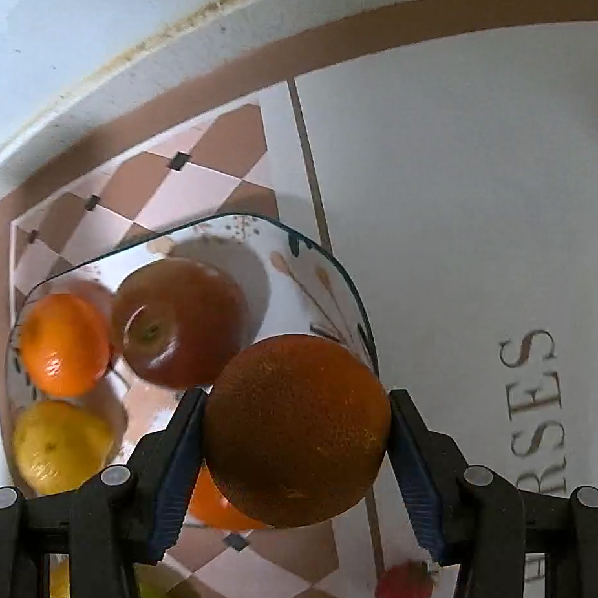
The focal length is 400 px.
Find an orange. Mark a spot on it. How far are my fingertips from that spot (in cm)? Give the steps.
Where the fingertips would meet: pixel (299, 406), depth ≈ 12.9 cm
Orange: pixel (297, 432), depth ≈ 8.8 cm
Ahead = object depth - fingertip depth = 8.8 - 12.9 = -4.1 cm
Right of the fingertips ≈ -0.1 cm
Down from the fingertips ≈ -0.5 cm
Straight-line distance = √(ahead² + right² + down²) = √((-4.1)² + (-0.1)² + (-0.5)²) = 4.1 cm
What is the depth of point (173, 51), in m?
0.216
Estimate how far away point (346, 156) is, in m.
0.206
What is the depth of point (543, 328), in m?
0.165
